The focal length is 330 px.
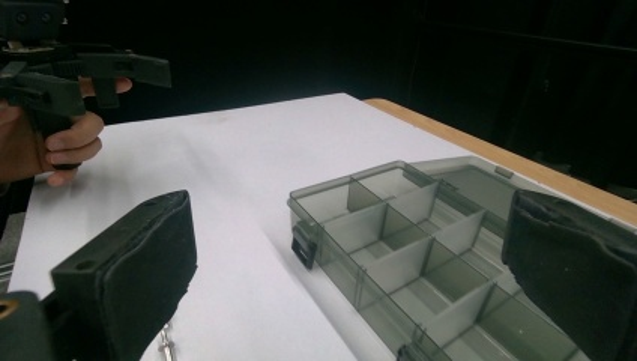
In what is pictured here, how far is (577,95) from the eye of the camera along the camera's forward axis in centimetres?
138.8

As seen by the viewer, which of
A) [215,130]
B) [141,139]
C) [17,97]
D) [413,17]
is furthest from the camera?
[413,17]

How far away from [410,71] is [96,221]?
131.5 cm

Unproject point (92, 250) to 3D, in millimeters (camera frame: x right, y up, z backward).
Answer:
(-38, -12, -55)

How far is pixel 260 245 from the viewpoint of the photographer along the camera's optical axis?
0.275 m

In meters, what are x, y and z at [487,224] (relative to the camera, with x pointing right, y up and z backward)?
(0.139, -0.036, -0.266)

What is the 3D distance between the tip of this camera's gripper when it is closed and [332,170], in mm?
281

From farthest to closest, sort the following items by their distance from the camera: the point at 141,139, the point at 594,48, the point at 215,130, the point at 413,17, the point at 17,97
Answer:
the point at 413,17 > the point at 594,48 > the point at 215,130 > the point at 141,139 > the point at 17,97

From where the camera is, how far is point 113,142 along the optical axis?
429 millimetres

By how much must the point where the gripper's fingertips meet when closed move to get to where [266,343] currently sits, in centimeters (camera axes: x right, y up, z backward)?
(-4.1, -9.4, -8.9)

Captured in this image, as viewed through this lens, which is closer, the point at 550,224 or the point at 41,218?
the point at 550,224

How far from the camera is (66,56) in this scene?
28.4 cm

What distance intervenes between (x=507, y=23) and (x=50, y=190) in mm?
1514

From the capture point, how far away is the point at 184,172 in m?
0.373

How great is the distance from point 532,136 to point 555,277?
5.505ft

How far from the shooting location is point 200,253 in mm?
264

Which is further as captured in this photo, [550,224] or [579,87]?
[579,87]

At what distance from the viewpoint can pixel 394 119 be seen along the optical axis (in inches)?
21.85

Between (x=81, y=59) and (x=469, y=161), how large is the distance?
1.373ft

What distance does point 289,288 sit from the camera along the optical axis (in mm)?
239

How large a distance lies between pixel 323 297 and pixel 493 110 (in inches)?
55.02

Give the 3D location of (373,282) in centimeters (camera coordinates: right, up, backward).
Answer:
(3.3, -6.0, -19.3)

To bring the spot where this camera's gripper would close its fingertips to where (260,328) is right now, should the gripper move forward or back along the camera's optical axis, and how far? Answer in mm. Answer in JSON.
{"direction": "forward", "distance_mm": 97}

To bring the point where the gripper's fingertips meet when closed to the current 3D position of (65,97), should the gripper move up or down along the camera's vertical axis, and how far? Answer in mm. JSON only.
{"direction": "up", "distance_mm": 61}

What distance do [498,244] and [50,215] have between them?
394 millimetres

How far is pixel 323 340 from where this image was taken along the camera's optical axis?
0.205 metres
